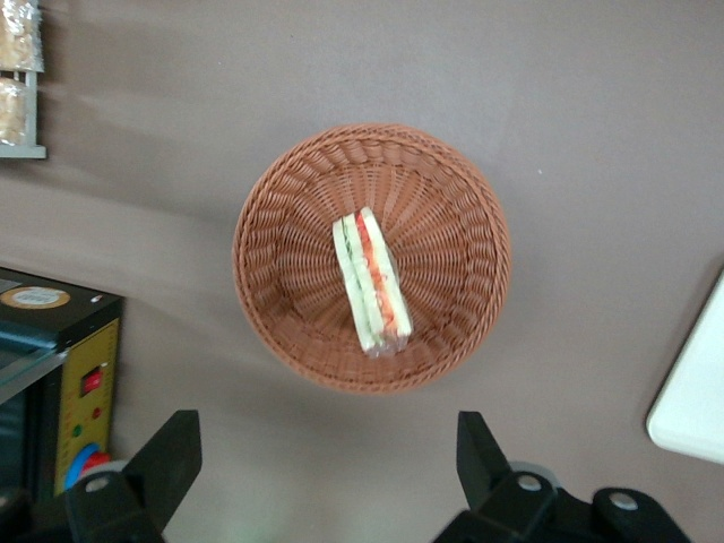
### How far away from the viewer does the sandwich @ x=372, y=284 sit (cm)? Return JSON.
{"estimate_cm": 43.1}

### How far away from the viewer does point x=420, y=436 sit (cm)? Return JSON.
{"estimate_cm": 58.0}

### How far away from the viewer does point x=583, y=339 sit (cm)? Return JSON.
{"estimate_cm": 53.6}

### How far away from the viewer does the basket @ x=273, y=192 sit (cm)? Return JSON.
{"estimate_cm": 46.1}

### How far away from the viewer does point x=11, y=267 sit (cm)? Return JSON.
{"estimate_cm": 53.8}

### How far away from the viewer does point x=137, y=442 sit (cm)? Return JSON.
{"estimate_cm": 59.9}

